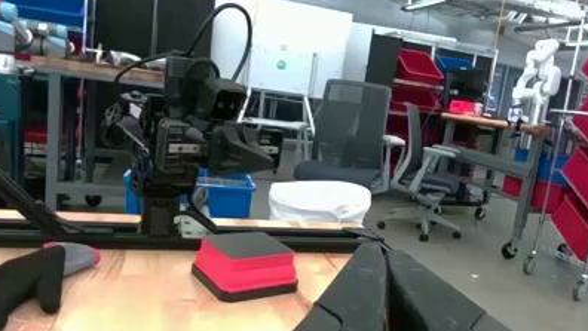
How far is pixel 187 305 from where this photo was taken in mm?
572

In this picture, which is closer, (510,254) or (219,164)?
(219,164)

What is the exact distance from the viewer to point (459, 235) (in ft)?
12.31

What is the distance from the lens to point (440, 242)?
3534 mm

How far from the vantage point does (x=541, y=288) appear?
2.80m

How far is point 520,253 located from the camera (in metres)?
3.37

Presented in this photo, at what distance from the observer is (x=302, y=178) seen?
2.99 metres

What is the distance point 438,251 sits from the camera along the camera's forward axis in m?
3.29

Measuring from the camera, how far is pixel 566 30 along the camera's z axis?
5288 mm

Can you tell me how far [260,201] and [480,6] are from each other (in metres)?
3.74

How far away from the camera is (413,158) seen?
3541mm

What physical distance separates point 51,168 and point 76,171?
303mm

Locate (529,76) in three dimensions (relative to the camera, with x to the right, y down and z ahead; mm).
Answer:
(1585, -601, 3129)

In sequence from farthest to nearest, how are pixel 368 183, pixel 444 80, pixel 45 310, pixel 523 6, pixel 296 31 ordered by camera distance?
pixel 523 6 > pixel 296 31 > pixel 444 80 > pixel 368 183 > pixel 45 310

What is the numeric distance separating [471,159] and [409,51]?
1319mm

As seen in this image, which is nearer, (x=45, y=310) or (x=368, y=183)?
(x=45, y=310)

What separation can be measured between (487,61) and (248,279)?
5.09m

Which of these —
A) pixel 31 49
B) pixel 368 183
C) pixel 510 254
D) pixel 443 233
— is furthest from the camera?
pixel 443 233

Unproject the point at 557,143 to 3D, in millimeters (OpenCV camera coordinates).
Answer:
(1711, -147, 2982)

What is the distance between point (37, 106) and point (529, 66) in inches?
115.91

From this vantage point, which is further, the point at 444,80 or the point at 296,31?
the point at 296,31

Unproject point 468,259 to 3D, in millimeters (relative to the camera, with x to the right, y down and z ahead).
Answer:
(1208, 646, 3210)

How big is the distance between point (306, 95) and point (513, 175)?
186.3cm
